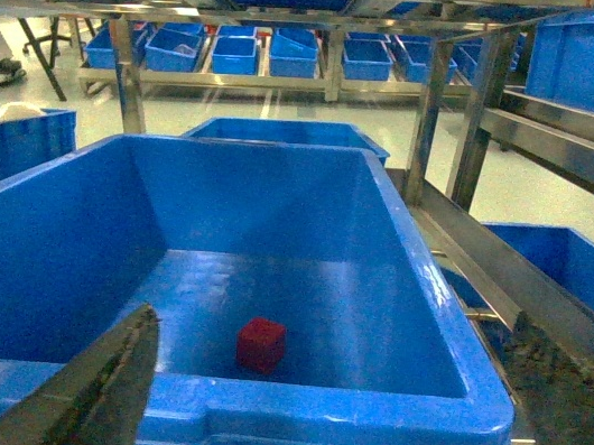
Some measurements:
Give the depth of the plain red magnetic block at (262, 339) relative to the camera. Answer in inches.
approximately 16 in
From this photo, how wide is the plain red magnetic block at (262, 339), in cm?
approximately 5 cm
